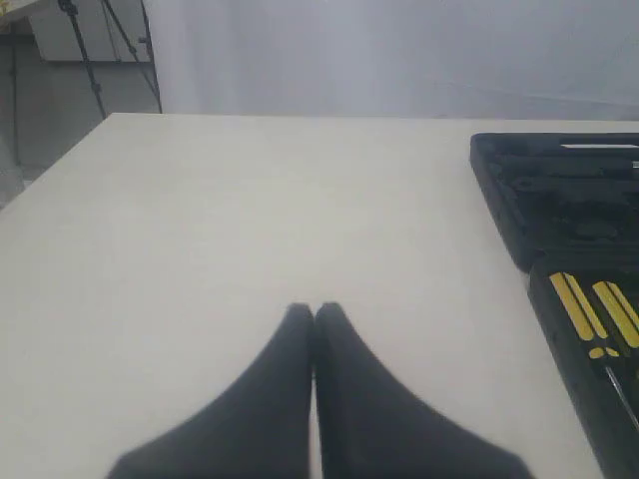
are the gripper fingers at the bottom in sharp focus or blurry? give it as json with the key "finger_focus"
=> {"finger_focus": "blurry"}
Depth reading at pixel <425, 239>?
=> Pixel <425, 239> appears at a camera distance of 44.0 cm.
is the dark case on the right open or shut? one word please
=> open
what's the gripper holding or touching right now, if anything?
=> the gripper doesn't seem to be holding anything.
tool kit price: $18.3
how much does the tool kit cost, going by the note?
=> $18.3
